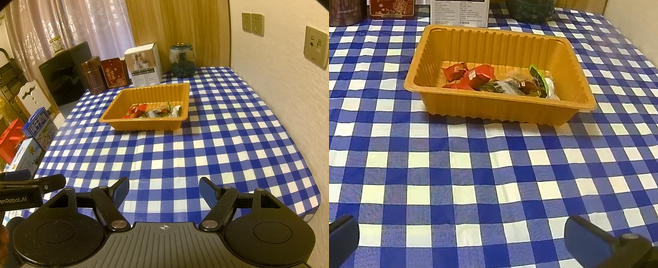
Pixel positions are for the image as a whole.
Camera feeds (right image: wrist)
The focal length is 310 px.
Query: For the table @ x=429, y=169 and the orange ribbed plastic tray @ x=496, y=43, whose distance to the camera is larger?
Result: orange ribbed plastic tray
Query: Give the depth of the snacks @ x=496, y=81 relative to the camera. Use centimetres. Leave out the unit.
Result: 52.4
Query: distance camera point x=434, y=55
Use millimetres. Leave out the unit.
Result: 553
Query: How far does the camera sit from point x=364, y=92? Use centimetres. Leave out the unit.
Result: 48.4
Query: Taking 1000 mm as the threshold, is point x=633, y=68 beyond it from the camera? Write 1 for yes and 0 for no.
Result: 0
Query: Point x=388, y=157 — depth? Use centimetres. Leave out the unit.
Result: 39.6
